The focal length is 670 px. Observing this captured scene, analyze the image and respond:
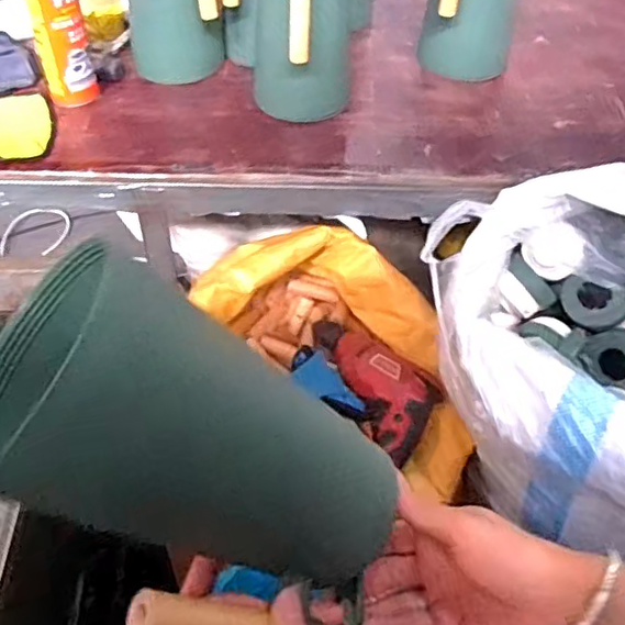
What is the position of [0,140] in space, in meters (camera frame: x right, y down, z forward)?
(-0.384, -0.212, 0.786)

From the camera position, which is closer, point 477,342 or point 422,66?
point 477,342

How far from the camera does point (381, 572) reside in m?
0.467

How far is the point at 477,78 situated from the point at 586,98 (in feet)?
0.497

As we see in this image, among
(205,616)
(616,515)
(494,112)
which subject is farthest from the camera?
(494,112)

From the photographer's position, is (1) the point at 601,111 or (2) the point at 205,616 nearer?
(2) the point at 205,616

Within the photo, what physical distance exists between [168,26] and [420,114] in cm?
35.7

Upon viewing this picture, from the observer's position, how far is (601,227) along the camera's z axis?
2.524ft

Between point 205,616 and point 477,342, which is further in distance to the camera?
point 477,342

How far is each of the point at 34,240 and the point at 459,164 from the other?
1.228m

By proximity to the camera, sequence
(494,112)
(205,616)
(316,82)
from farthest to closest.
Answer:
(494,112), (316,82), (205,616)

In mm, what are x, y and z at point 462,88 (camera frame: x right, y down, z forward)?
(210, -314, 906)

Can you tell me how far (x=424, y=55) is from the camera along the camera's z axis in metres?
0.939

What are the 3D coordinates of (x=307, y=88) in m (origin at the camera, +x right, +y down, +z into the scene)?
(-0.007, -0.276, 0.791)

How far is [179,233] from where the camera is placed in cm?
116.4

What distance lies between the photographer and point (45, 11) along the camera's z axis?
75.7 centimetres

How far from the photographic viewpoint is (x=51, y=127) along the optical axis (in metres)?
0.829

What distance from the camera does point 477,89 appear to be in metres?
0.902

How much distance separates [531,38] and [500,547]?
837mm

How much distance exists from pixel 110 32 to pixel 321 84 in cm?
38.8

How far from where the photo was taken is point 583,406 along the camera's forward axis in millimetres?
625

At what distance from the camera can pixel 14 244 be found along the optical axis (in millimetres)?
1644

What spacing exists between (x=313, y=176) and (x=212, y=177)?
0.124 metres
